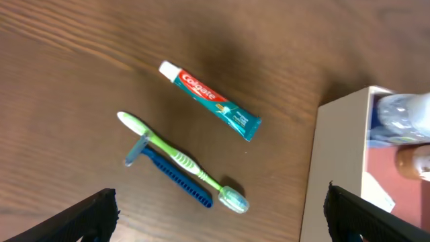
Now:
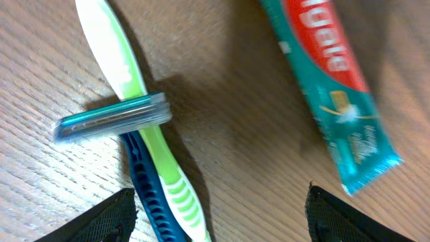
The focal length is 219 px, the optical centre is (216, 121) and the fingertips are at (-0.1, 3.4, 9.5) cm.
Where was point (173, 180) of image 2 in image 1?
[175, 154]
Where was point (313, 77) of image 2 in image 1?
[207, 103]
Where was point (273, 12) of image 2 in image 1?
[185, 89]
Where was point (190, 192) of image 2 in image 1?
[184, 156]
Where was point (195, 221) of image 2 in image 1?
[191, 165]
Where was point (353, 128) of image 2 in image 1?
[231, 114]
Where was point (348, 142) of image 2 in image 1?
[234, 120]
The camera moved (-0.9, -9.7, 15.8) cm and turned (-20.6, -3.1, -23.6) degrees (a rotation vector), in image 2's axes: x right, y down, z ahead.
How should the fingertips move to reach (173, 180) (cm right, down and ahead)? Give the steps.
Same point in image 1: (175, 154)
Lens distortion: small
Corrected for the turn = (175, 154) rotated by (20.6, 3.1, 23.6) degrees = (193, 59)
Disparity in y = 59 − 180 = -121 px
Pixels from centre = 59 − 121 = -62 px
Depth = (focal length × move down − pixels from centre × move ahead) ÷ disparity = (219 × (-9.7) − (-62) × 15.8) ÷ (-121) = (-2124.3 − (-979.6)) ÷ (-121) = -1144.7 ÷ (-121) = 9.5 cm
Right of the camera = (x − centre x) × depth ÷ focal length = (173 − 216) × 9.5 ÷ 219 = -1.9 cm
Down from the camera = (y − centre y) × depth ÷ focal length = (180 − 121) × 9.5 ÷ 219 = 2.6 cm
From the fingertips = (right, down, depth) − fingertips = (-1.9, 2.6, 9.5) − (-0.1, 3.4, 9.5) = (-1.8, -0.8, 0.0) cm
Is that point where the fingertips would close? yes
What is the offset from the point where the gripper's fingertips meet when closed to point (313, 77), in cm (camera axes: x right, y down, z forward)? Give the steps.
Same point in image 1: (207, 103)
Lens distortion: small
Corrected for the turn = (207, 103) rotated by (20.6, 3.1, 23.6) degrees = (244, 20)
Disparity in x = 244 − 313 = -69 px
Pixels from centre = 244 − 216 = 28 px
Depth = (focal length × move right − pixels from centre × move ahead) ÷ disparity = (219 × (-0.9) − 28 × 15.8) ÷ (-69) = (-197.1 − 442.4) ÷ (-69) = -639.5 ÷ (-69) = 9.3 cm
Right of the camera = (x − centre x) × depth ÷ focal length = (313 − 216) × 9.3 ÷ 219 = 4.1 cm
Down from the camera = (y − centre y) × depth ÷ focal length = (77 − 121) × 9.3 ÷ 219 = -1.9 cm
From the fingertips = (right, down, depth) − fingertips = (4.1, -1.9, 9.3) − (-0.1, 3.4, 9.5) = (4.2, -5.3, -0.2) cm
Is that point where the fingertips would close? no
